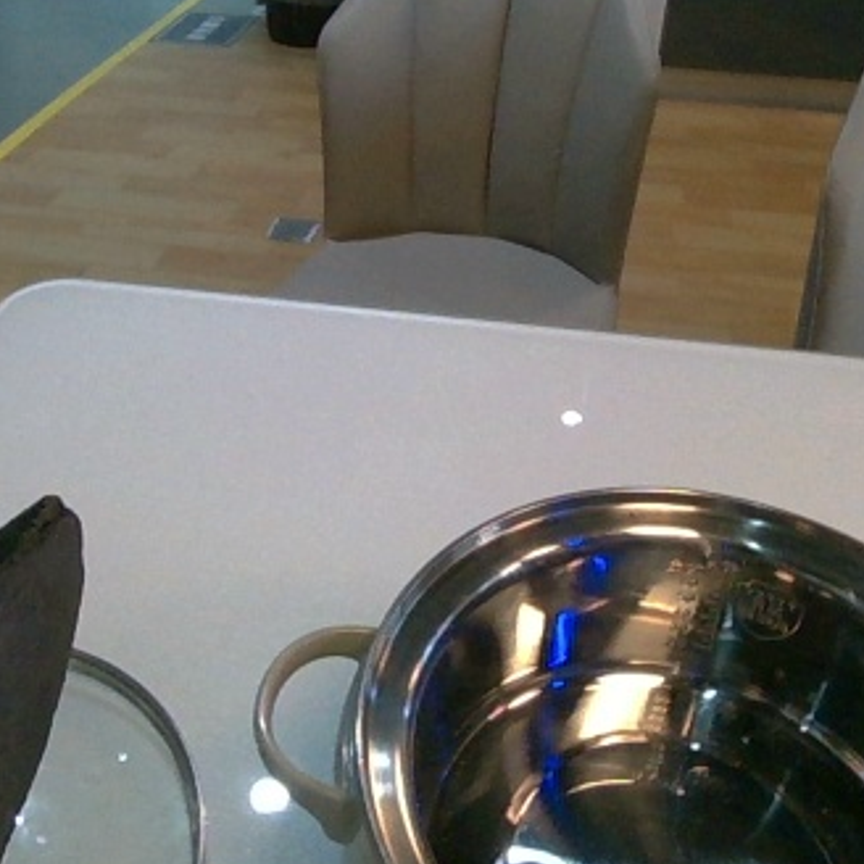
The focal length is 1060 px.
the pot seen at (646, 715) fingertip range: 0.37 m
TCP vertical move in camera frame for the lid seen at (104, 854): down
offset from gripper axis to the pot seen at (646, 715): right by 0.09 m; down by 0.29 m
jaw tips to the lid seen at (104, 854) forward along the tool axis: 0.19 m
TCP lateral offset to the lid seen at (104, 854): left by 0.14 m
